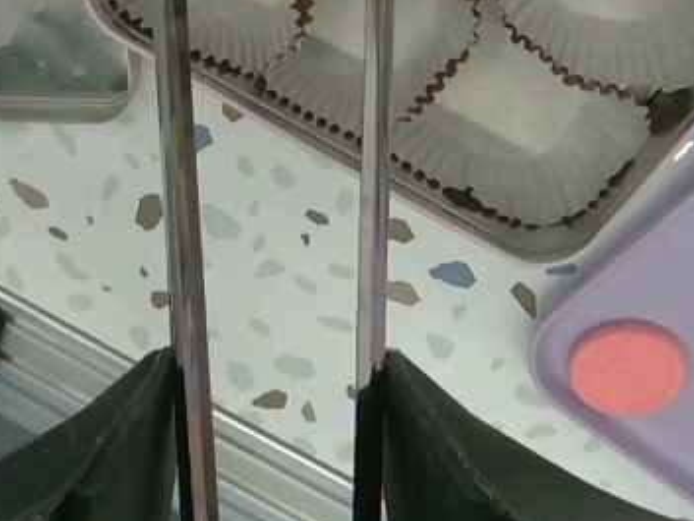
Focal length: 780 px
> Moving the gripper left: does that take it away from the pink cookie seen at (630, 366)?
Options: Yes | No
Yes
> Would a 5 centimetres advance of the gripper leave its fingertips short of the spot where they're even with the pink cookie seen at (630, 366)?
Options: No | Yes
Yes
